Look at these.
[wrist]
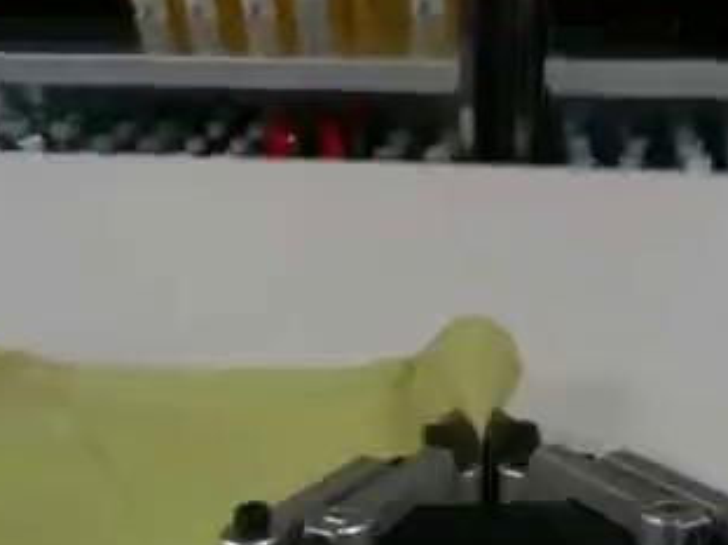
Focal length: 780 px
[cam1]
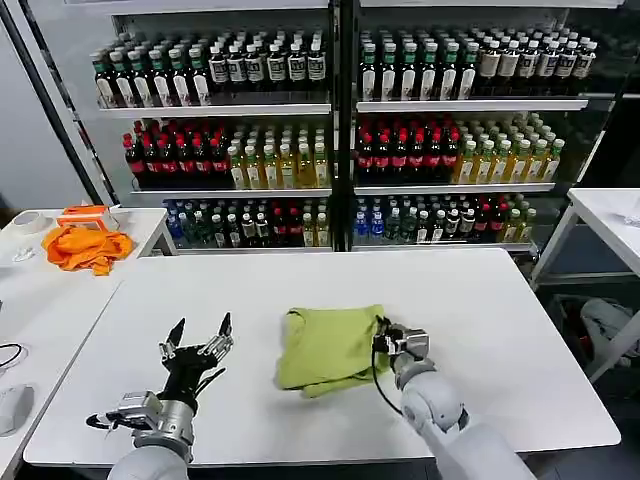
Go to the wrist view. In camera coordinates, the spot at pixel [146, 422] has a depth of 0.286 m.
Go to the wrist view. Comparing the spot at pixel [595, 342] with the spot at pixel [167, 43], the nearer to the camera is the spot at pixel [595, 342].
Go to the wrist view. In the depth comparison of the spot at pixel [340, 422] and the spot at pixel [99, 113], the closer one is the spot at pixel [340, 422].
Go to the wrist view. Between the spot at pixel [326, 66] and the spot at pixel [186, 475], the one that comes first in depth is the spot at pixel [186, 475].
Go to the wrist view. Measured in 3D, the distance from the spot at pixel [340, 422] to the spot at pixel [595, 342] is 0.114 m.
